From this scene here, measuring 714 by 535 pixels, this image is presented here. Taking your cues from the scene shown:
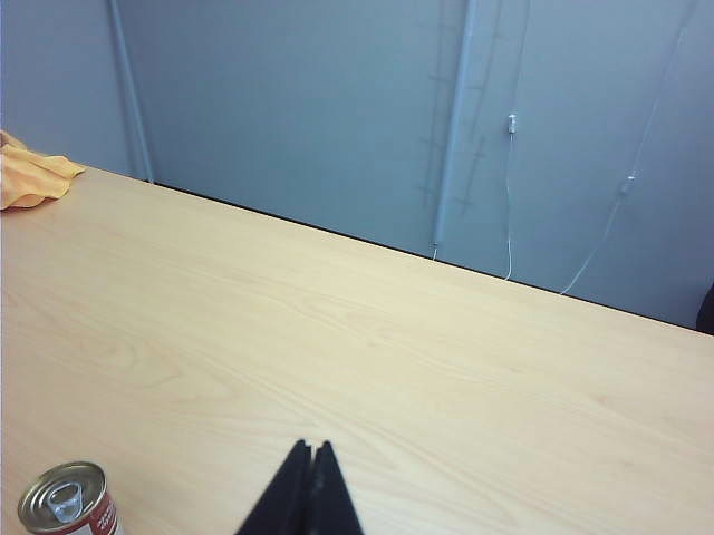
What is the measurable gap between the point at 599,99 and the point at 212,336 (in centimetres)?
154.9

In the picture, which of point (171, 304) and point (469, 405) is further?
point (171, 304)

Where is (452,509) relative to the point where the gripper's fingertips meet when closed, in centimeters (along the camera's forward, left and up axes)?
(33.7, -8.5, -17.0)

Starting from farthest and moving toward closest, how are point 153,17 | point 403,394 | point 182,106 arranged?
1. point 182,106
2. point 153,17
3. point 403,394

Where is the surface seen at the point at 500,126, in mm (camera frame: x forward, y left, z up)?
(1838, -495, 505)

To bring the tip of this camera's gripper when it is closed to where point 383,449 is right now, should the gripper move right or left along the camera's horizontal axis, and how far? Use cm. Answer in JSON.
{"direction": "right", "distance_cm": 2.8}

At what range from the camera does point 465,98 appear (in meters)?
1.839

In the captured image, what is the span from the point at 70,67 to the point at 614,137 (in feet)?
7.006

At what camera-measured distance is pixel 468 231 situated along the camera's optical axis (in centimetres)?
210.6

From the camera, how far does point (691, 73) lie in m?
1.522

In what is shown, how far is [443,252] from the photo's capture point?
220.2 centimetres

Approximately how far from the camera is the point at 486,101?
5.951ft

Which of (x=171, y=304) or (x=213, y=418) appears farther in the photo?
(x=171, y=304)

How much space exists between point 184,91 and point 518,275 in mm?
1698

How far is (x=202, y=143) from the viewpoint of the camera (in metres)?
2.445

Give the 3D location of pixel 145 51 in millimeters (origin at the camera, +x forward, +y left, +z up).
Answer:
(2306, 985, 969)

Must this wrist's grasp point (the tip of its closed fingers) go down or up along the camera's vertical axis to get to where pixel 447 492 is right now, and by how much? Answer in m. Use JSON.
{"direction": "down", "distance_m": 0.162}

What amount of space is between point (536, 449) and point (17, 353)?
567mm

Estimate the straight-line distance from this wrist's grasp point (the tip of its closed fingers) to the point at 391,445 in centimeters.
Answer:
41.6

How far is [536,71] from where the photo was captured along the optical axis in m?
1.700

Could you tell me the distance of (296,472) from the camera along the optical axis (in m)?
0.087

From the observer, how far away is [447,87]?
1845mm

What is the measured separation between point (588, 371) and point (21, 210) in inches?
36.30

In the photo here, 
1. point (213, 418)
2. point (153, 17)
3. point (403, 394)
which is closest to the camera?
point (213, 418)

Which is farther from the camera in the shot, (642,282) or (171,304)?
(642,282)

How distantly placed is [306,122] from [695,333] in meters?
1.780

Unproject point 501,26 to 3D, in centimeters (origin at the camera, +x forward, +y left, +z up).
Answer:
(167.3, -45.3, 78.7)
